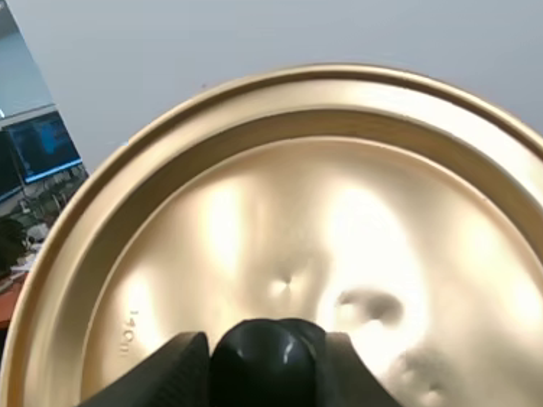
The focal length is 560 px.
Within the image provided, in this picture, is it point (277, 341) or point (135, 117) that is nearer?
point (277, 341)

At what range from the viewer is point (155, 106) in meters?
0.620

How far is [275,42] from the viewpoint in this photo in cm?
55.2

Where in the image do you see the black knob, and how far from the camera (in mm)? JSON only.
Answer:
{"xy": [262, 377], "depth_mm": 119}

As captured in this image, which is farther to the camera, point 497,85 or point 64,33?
point 64,33

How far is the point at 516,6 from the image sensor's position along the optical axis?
0.470m

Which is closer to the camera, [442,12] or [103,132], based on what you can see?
[442,12]

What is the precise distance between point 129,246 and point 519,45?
0.432 meters

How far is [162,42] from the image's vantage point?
0.590 m

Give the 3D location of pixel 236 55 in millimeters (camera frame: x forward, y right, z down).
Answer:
(569, -34, -148)

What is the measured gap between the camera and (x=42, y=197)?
3.410 m

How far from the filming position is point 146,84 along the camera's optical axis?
2.014 feet

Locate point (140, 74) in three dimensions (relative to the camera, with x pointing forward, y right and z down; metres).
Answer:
(0.611, -0.137, -0.137)

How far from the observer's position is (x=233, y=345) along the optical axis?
0.124 metres

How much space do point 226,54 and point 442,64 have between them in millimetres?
214

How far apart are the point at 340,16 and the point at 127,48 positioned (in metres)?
0.229

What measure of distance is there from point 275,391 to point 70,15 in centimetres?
58.9

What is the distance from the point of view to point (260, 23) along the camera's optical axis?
55.0 centimetres
